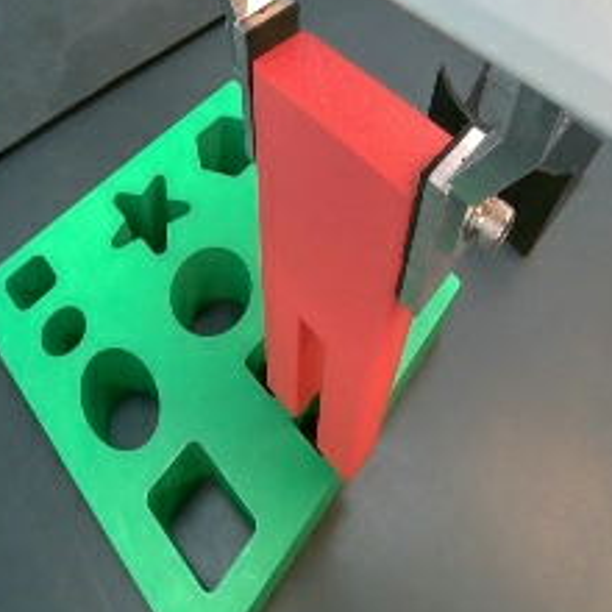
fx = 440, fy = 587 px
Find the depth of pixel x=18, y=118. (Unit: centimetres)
About 39.0cm.

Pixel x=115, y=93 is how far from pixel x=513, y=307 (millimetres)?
About 398mm.

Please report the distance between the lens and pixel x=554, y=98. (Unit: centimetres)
About 6.6cm.

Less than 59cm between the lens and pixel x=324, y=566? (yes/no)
Yes.

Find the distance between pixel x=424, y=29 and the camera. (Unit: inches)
About 19.5in.

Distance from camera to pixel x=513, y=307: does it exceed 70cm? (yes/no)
No.

